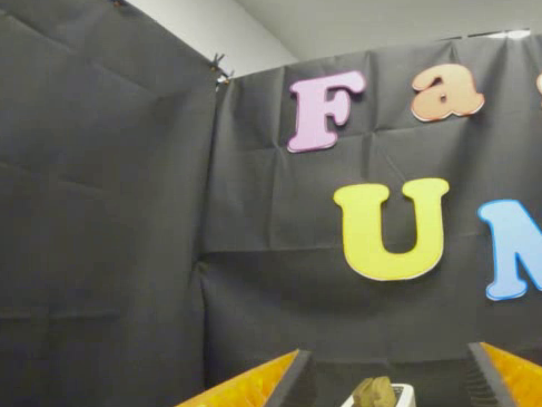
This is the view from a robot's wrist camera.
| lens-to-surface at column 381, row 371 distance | 34 inches |
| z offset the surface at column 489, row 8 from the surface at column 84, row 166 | 37 inches |
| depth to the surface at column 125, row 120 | 44 inches |
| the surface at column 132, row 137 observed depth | 45 inches |
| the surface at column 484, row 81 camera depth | 37 inches |
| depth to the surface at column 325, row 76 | 52 inches |
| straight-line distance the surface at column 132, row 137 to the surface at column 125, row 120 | 3 inches |
